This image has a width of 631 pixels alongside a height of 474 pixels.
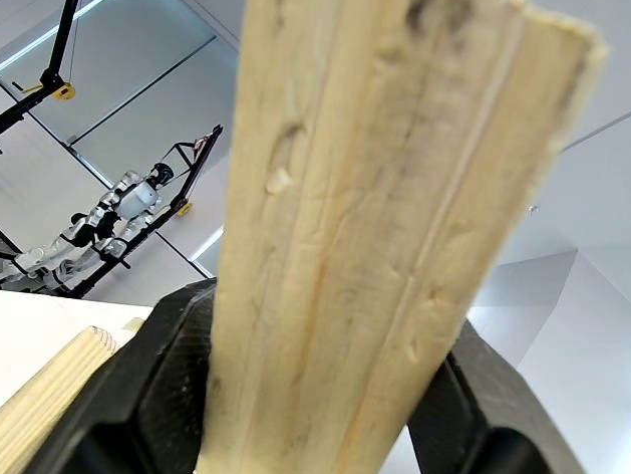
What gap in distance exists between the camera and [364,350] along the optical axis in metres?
0.059

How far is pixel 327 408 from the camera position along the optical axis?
2.50 inches

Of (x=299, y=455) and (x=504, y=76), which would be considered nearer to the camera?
(x=504, y=76)

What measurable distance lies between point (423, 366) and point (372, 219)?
0.105 ft

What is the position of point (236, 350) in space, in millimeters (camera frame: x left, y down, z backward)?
(16, 23, -61)

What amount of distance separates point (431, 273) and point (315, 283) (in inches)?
0.83

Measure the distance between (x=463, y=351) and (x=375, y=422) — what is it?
2.5 cm

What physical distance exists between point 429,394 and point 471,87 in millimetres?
57

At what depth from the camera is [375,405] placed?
63 millimetres

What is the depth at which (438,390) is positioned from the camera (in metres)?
0.059

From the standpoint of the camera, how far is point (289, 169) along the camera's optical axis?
2.18 inches

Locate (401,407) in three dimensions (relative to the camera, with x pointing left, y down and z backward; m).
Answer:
(-0.018, 0.036, -0.063)

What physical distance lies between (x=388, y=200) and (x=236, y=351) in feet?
0.138

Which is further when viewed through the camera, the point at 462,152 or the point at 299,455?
the point at 299,455

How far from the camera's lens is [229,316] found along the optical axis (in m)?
0.061

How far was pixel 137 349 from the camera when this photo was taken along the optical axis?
58 millimetres

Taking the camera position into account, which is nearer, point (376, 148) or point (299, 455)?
point (376, 148)

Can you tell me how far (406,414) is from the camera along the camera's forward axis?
6.4cm

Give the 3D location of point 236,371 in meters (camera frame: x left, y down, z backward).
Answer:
(0.017, 0.028, -0.062)

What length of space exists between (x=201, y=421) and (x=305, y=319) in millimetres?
36

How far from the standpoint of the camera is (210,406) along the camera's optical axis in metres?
0.066
